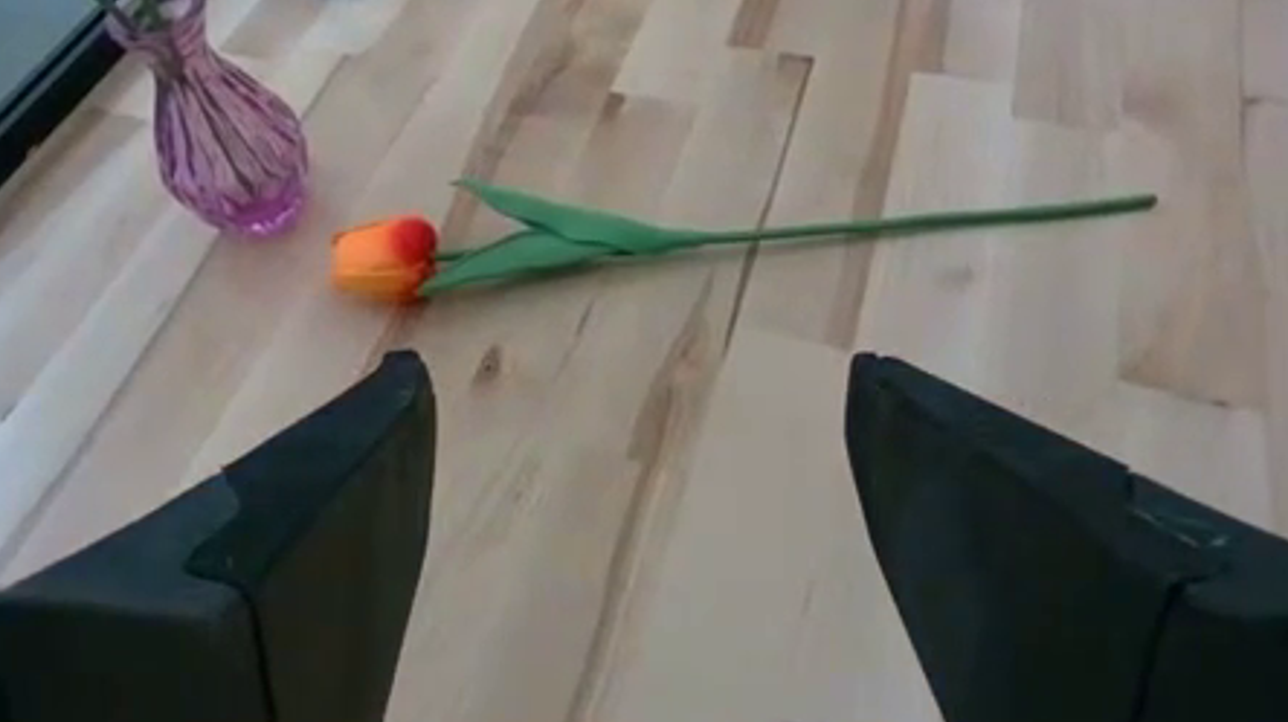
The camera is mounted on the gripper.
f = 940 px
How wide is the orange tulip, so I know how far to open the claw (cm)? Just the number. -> 4.1
